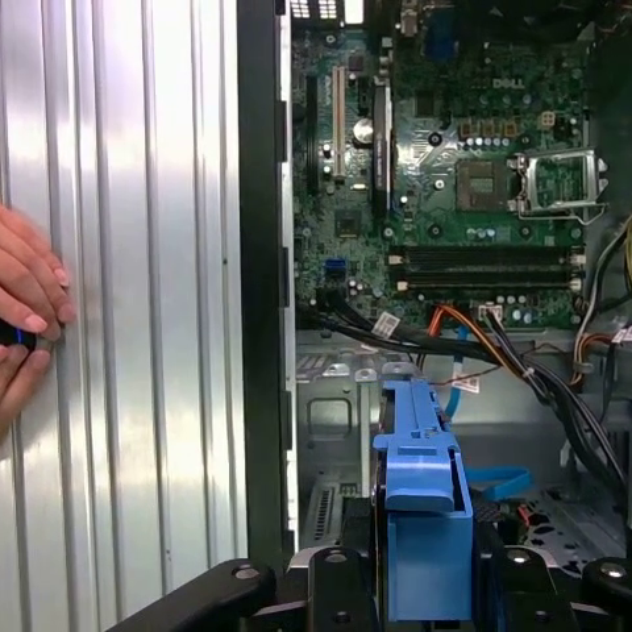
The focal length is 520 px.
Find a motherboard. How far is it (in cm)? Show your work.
Location: (411, 137)
Edges: (434, 305), (441, 55)
Span in pixels = √((441 − 434)² + (305 − 55)²) = 250 px
Real span ≈ 20.4 cm
Distance = focal length × real span ÷ span in pixels = 520 × 20.4 ÷ 250 = 42.4 cm
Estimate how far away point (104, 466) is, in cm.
44.3
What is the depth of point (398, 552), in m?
0.129
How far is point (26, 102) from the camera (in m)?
0.428
